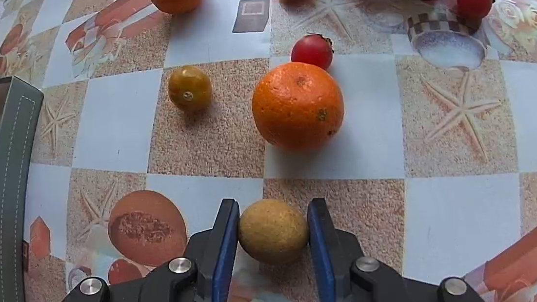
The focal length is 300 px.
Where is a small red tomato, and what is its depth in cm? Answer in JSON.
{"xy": [312, 50], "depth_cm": 13.4}
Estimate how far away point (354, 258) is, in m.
0.082
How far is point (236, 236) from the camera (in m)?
0.110
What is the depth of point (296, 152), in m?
0.139
